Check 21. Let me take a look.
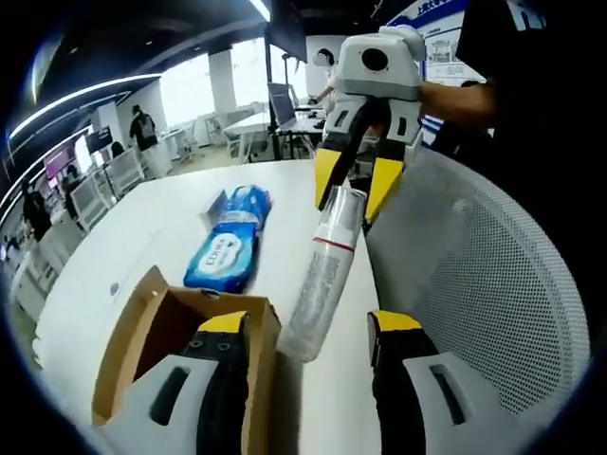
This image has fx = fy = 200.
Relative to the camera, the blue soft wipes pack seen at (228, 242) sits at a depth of 37.8 cm.
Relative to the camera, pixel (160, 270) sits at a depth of 35.8 cm.
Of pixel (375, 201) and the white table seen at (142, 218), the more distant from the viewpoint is the white table seen at (142, 218).
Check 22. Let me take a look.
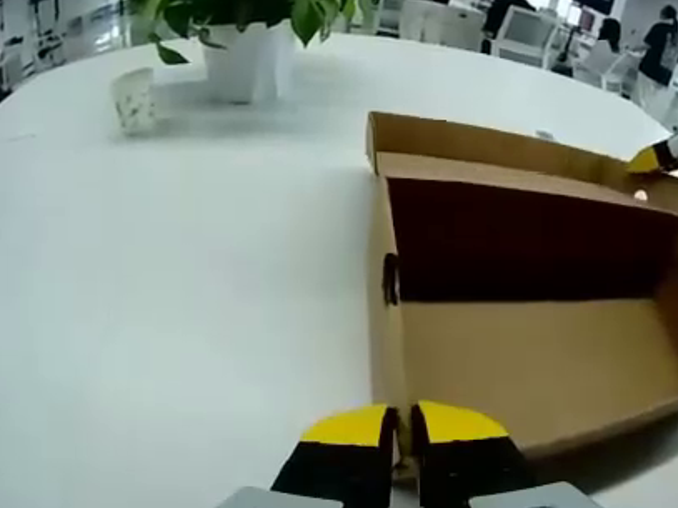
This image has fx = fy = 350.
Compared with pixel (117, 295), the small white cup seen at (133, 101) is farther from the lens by 14.8 cm.
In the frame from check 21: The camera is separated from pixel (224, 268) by 32.1 cm.
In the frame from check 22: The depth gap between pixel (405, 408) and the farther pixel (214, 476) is 5.6 cm.
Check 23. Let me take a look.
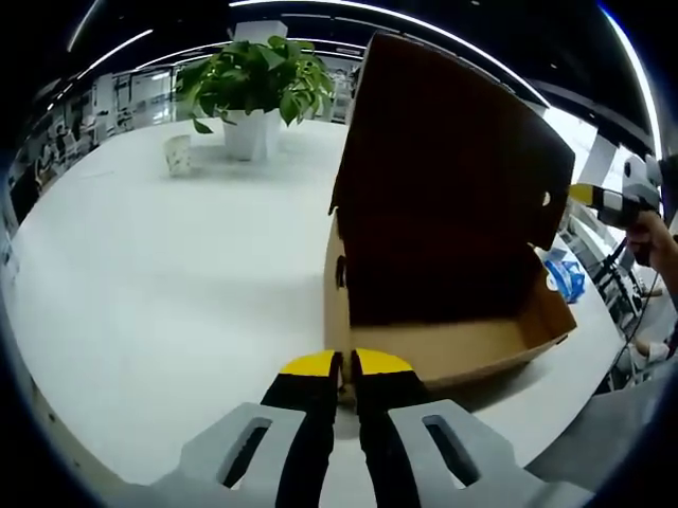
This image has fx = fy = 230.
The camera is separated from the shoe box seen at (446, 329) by 22.7 cm.
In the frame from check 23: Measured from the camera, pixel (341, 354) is 11.2 cm away.
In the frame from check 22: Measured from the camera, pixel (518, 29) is 196.3 cm away.
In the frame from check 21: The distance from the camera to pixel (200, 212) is 42.1 cm.
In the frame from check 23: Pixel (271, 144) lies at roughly 47.5 cm from the camera.
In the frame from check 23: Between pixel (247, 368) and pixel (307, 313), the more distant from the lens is pixel (307, 313).
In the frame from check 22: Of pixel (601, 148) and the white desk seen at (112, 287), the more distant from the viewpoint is pixel (601, 148).
